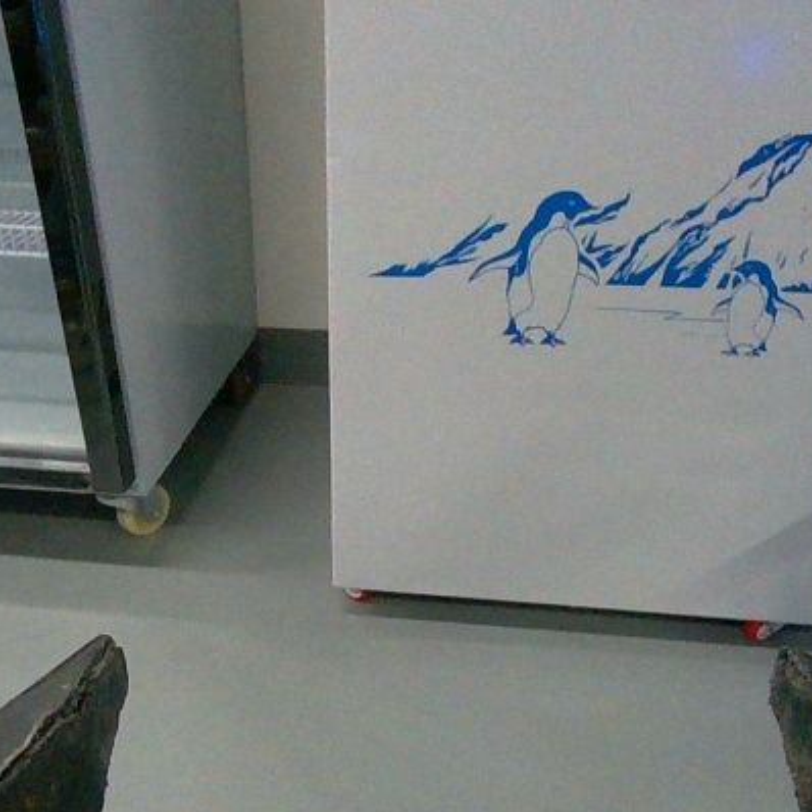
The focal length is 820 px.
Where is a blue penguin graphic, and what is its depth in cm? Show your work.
Position in the image: (545, 264)
Opposite edges: (504, 333), (581, 197)
Apparent span = √((581 - 504)² + (333 - 197)²) = 156 px
True span ≈ 12.2 cm
Distance = focal length × true span / apparent span = 820 × 12.2 / 156 = 64.1 cm
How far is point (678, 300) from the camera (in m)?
0.656
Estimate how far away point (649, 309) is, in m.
0.663
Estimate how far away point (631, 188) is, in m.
0.615
